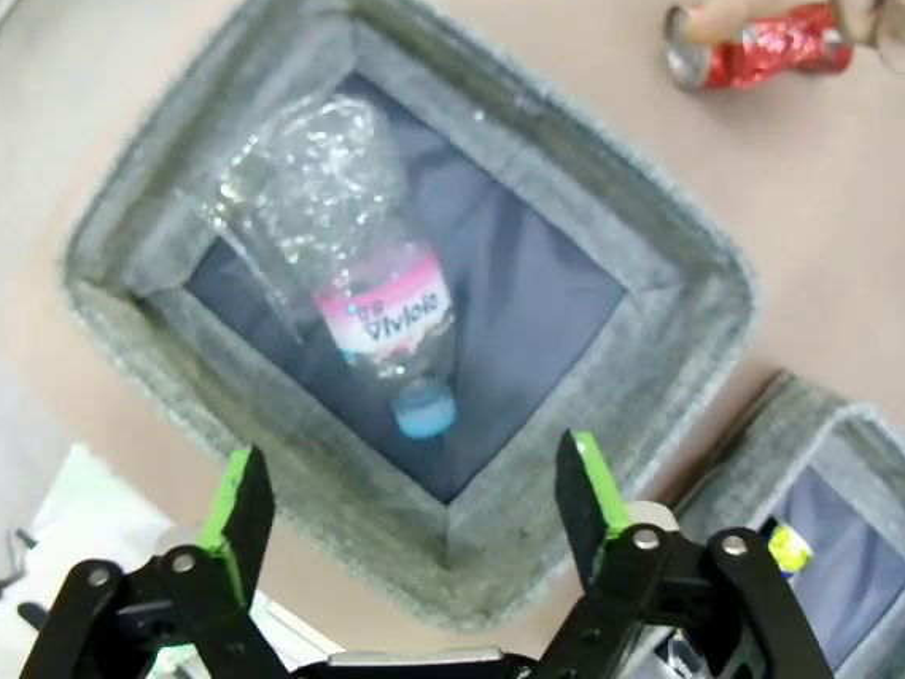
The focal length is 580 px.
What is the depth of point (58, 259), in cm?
26.0
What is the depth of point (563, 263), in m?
0.31
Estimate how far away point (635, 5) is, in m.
0.31
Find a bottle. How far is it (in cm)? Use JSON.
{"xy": [326, 202], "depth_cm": 25.4}
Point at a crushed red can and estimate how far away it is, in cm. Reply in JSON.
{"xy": [804, 42], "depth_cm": 25.6}
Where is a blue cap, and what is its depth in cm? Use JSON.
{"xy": [425, 407], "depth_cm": 28.9}
